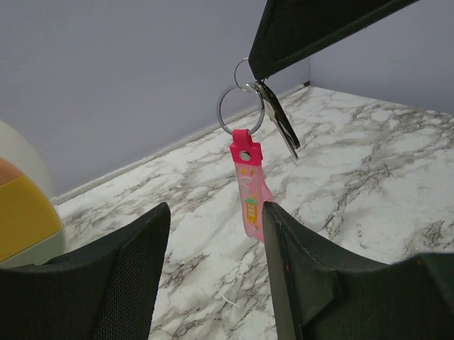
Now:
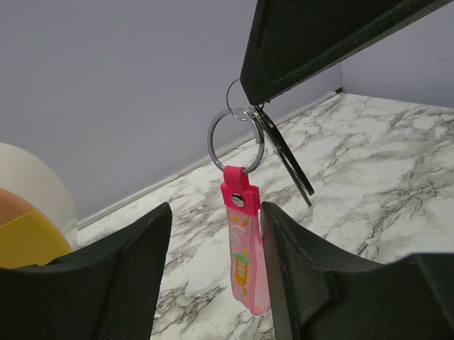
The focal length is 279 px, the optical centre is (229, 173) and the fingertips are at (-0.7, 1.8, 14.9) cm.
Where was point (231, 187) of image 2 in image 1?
[239, 145]
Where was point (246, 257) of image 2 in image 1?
[255, 200]
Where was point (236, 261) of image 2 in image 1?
[246, 205]
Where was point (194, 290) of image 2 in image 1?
[179, 258]
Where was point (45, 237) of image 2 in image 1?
[36, 206]
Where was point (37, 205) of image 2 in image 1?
[26, 173]
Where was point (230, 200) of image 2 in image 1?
[239, 156]
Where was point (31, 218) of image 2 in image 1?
[21, 184]
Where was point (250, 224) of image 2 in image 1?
[256, 173]
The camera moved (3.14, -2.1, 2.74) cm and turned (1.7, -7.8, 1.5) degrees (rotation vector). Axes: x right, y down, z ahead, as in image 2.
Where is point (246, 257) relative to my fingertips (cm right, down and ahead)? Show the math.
In image 1: (255, 200)
Lens distortion: small
Corrected for the turn = (255, 200) rotated by (-1.7, 7.8, -1.5) degrees = (295, 208)
Parallax in x = 295 − 246 = 49 px
Pixels from centre = 295 − 229 = 66 px
Depth = (focal length × move right − pixels from centre × move ahead) ÷ parallax = (279 × 3.14 − 66 × 2.74) ÷ 49 = (876.06 − 180.84) ÷ 49 = 695.22 ÷ 49 = 14.2 cm
Right of the camera = (x − centre x) × depth ÷ focal length = (246 − 229) × 14.2 ÷ 279 = 0.9 cm
Down from the camera = (y − centre y) × depth ÷ focal length = (257 − 173) × 14.2 ÷ 279 = 4.3 cm
Offset = (right, down, depth) − fingertips = (0.9, 4.3, 14.2) − (-0.7, 1.8, 14.9) = (1.6, 2.5, -0.7) cm
Would closing now pinch that exact spot? maybe
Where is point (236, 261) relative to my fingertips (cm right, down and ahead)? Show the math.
In image 1: (246, 205)
Lens distortion: small
Corrected for the turn = (246, 205) rotated by (-1.7, 7.8, -1.5) degrees = (286, 213)
Parallax in x = 286 − 236 = 50 px
Pixels from centre = 286 − 229 = 57 px
Depth = (focal length × move right − pixels from centre × move ahead) ÷ parallax = (279 × 3.14 − 57 × 2.74) ÷ 50 = (876.06 − 156.18) ÷ 50 = 719.88 ÷ 50 = 14.4 cm
Right of the camera = (x − centre x) × depth ÷ focal length = (236 − 229) × 14.4 ÷ 279 = 0.4 cm
Down from the camera = (y − centre y) × depth ÷ focal length = (261 − 173) × 14.4 ÷ 279 = 4.5 cm
Offset = (right, down, depth) − fingertips = (0.4, 4.5, 14.4) − (-0.7, 1.8, 14.9) = (1.1, 2.7, -0.5) cm
Would closing now pinch that exact spot? maybe
